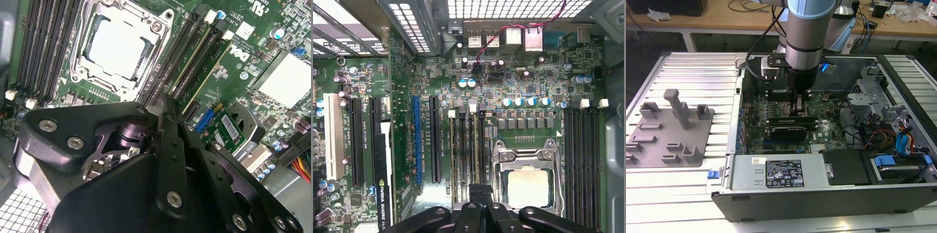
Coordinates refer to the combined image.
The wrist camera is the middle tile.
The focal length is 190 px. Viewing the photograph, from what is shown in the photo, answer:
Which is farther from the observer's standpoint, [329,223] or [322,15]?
[329,223]

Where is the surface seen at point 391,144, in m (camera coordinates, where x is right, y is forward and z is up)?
(-0.054, 0.137, -0.018)

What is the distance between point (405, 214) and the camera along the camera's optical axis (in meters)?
0.153

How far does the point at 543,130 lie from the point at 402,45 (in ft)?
0.532

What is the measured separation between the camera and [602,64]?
21.1cm

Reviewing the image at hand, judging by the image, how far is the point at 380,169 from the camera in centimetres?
13.5

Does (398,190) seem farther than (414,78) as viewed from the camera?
No

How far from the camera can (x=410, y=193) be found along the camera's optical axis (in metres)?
0.168

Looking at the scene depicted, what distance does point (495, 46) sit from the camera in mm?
190

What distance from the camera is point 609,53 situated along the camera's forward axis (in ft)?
0.656

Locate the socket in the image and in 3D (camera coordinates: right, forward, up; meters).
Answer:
[526,186], at (0.062, 0.201, -0.071)

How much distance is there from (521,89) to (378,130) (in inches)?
5.77

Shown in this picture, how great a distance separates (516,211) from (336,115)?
0.208 metres

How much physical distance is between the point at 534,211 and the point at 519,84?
13.6cm

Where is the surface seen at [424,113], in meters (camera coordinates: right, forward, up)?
(-0.046, 0.204, 0.006)

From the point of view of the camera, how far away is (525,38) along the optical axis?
17.7 cm

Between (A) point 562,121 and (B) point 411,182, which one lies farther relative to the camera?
(A) point 562,121

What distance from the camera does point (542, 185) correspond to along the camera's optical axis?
20.2 cm
